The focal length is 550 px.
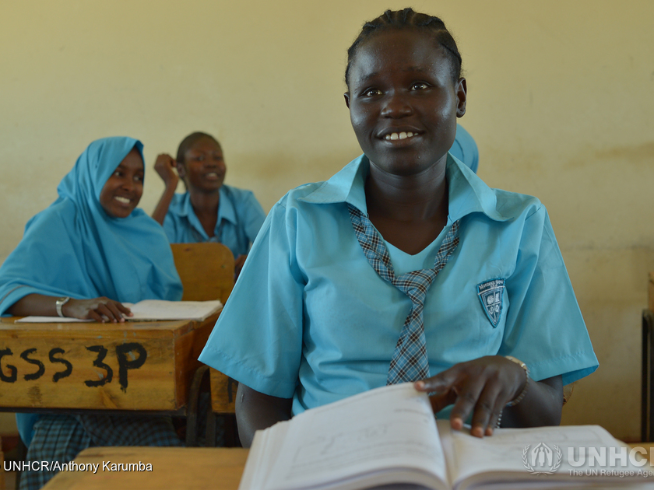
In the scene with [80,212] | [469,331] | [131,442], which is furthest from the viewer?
[80,212]

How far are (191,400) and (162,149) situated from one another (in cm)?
191

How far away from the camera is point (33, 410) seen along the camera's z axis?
1508 mm

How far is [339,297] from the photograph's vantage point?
0.88 metres

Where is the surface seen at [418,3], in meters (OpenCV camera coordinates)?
(0.49, -1.29, 2.91)

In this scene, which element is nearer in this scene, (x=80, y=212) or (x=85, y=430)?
(x=85, y=430)

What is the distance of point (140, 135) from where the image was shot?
120 inches

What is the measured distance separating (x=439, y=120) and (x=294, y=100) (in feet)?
6.96

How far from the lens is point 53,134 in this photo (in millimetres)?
3053

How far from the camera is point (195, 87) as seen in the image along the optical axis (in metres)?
2.99

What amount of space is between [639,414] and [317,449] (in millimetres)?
2829

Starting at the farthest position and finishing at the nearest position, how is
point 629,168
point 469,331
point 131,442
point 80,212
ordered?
point 629,168 > point 80,212 > point 131,442 > point 469,331

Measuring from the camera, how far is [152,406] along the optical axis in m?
1.47

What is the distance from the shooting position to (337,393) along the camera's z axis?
2.85 ft

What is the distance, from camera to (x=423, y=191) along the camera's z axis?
3.39ft

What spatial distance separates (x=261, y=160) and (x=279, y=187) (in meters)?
0.18

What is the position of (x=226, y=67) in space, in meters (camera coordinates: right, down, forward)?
(-0.54, -0.97, 2.97)

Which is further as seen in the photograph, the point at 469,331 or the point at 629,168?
the point at 629,168

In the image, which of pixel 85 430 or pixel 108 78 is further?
pixel 108 78

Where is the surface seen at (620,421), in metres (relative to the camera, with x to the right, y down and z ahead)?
(1.50, 0.90, 2.80)

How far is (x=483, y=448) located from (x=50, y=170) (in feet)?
10.1

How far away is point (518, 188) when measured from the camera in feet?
9.24

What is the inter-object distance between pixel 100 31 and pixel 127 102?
413mm
